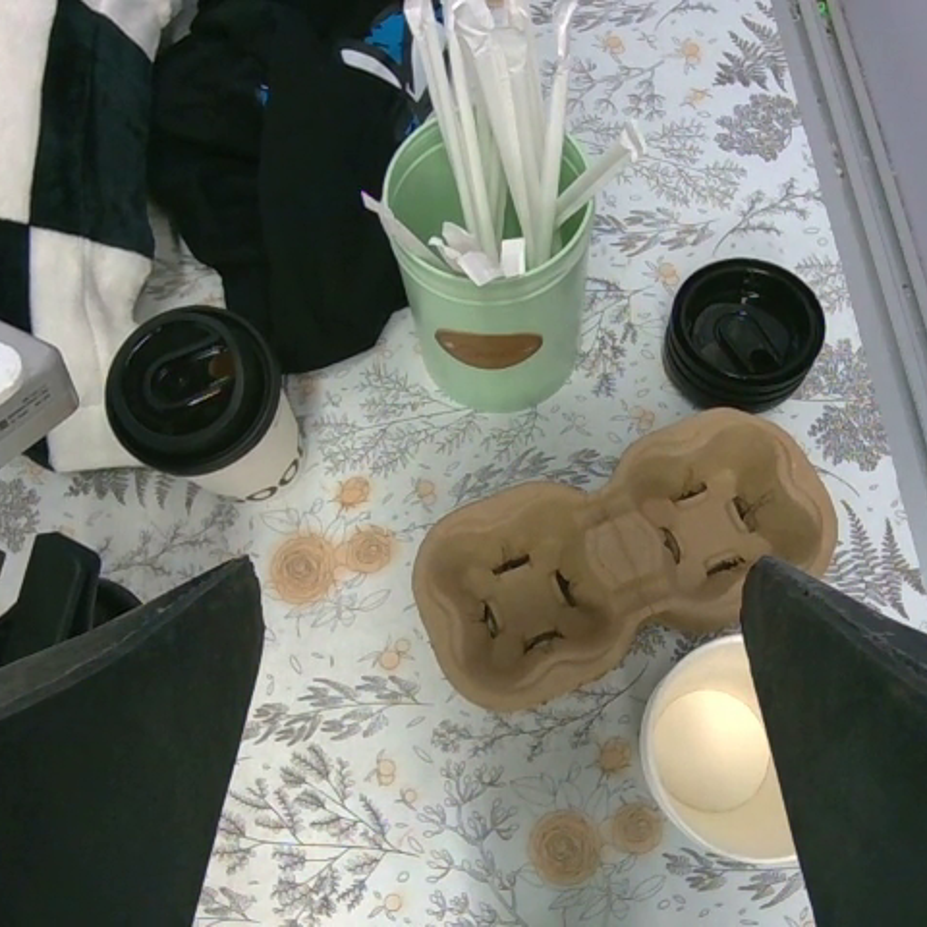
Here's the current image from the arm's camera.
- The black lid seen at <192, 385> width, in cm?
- 8.5cm
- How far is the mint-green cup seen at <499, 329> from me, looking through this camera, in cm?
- 43.4cm
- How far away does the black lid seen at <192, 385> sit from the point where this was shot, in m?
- 0.418m
